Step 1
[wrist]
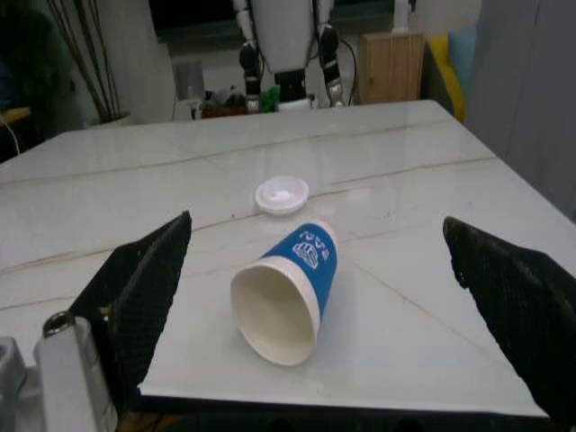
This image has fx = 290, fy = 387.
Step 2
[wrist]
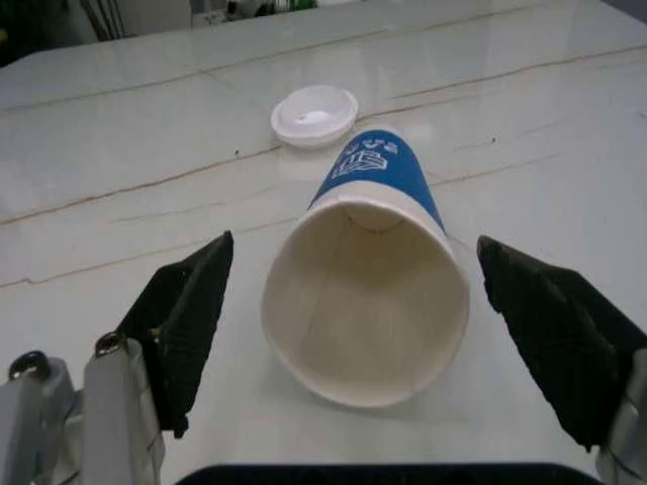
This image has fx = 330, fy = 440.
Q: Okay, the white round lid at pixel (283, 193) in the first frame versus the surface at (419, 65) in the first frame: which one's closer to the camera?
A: the white round lid at pixel (283, 193) in the first frame
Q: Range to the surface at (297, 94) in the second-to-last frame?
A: about 102.3 centimeters
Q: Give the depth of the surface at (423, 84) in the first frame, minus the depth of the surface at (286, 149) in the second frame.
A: 187.3 centimeters
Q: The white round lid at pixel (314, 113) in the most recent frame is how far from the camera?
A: about 38.4 centimeters
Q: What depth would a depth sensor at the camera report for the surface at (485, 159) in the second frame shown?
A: about 27.7 centimeters
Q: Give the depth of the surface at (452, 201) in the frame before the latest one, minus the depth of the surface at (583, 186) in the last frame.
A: 22.7 centimeters
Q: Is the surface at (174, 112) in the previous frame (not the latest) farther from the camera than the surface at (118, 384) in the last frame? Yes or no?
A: yes
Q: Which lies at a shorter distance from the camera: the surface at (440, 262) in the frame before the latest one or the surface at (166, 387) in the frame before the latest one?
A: the surface at (166, 387) in the frame before the latest one
